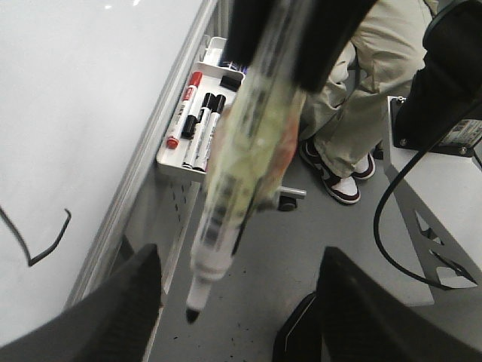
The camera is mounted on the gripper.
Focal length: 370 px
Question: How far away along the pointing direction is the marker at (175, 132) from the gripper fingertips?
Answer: 41.2 cm forward.

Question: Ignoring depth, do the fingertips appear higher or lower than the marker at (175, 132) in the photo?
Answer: Lower.

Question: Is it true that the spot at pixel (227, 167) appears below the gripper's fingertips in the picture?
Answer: No.

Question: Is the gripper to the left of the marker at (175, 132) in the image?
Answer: No.

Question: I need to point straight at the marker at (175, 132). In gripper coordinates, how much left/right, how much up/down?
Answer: 8.8 cm left and 6.7 cm down.

